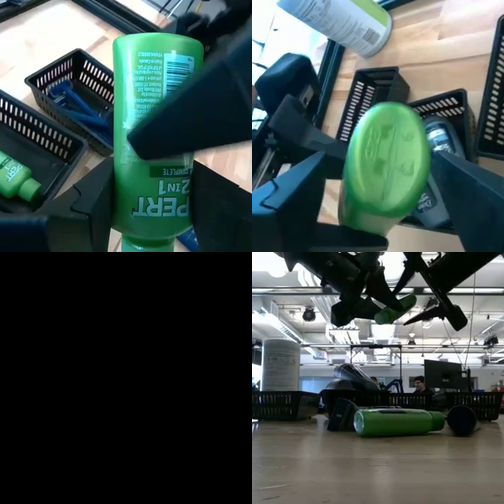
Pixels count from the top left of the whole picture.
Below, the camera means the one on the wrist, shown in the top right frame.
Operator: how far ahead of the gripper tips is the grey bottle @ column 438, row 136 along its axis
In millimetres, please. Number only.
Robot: 142
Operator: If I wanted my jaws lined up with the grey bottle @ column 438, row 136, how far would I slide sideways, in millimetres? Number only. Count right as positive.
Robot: +74
